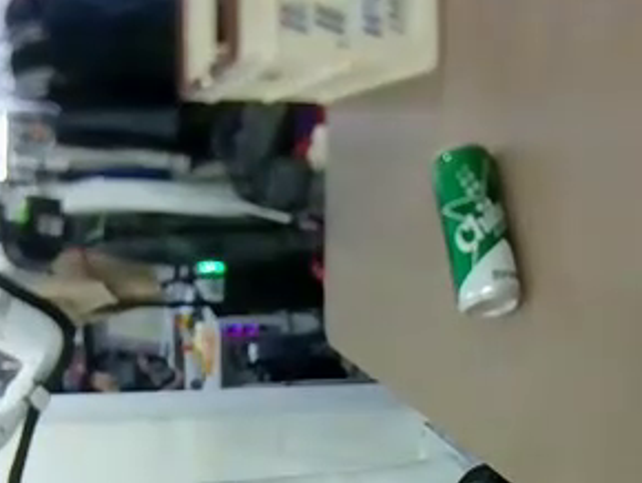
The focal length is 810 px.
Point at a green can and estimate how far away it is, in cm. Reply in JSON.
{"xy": [463, 171], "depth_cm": 63.8}
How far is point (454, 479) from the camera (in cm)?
101.1
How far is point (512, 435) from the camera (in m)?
0.638
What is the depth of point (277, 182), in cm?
182.2
